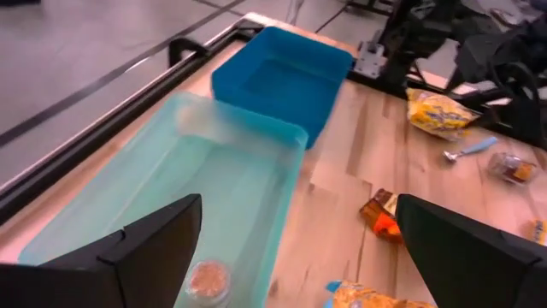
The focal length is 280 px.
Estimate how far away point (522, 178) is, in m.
0.45
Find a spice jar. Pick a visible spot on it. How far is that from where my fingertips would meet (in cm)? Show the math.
Where the fingertips would meet: pixel (301, 205), depth: about 11.0 cm
Spice jar: pixel (515, 170), depth: about 45.4 cm
Forward = object depth - fingertip depth = 45.4 - 11.0 = 34.4 cm
Right of the fingertips: about 38.8 cm
Down from the fingertips: about 0.4 cm
Total distance = sqrt(forward^2 + right^2 + down^2) = sqrt(34.4^2 + 38.8^2 + 0.4^2) = 51.9 cm
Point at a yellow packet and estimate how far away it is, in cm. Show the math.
Position in the image: (438, 115)
Edges: (408, 100), (462, 127)
Size in the image = sqrt((462 - 408)^2 + (127 - 100)^2) = 60 px
Physical size: about 10.6 cm
Depth = focal length * physical size / size in the image = 280 * 10.6 / 60 = 49.5 cm
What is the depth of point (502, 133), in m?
0.57
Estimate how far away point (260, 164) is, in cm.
39.4
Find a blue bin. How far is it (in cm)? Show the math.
Position in the image: (279, 79)
Edges: (238, 51), (333, 104)
Size in the image = sqrt((333 - 238)^2 + (104 - 51)^2) = 109 px
Physical size: about 20.1 cm
Depth = focal length * physical size / size in the image = 280 * 20.1 / 109 = 51.6 cm
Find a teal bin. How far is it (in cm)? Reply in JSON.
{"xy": [211, 150], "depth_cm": 39.7}
